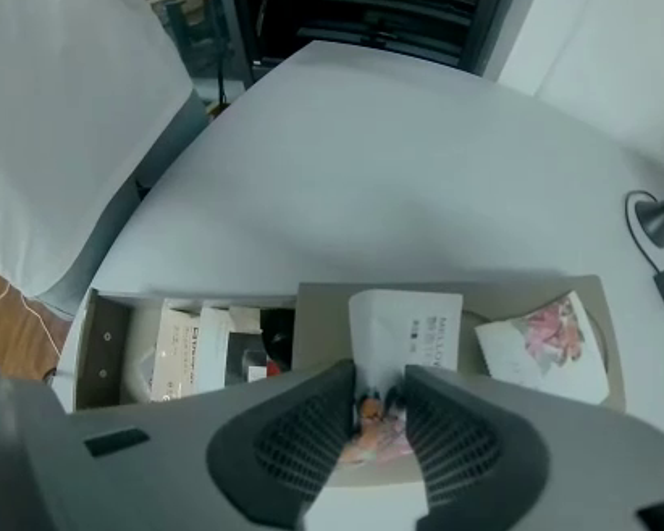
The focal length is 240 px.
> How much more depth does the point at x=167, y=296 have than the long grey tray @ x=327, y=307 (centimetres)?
8.1 centimetres
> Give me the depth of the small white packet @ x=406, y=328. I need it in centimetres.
11.4 centimetres
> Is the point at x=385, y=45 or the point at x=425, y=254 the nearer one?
The point at x=425, y=254
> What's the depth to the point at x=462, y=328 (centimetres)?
13.5 centimetres
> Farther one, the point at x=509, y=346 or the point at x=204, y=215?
The point at x=204, y=215
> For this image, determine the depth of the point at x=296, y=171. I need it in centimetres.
27.5 centimetres
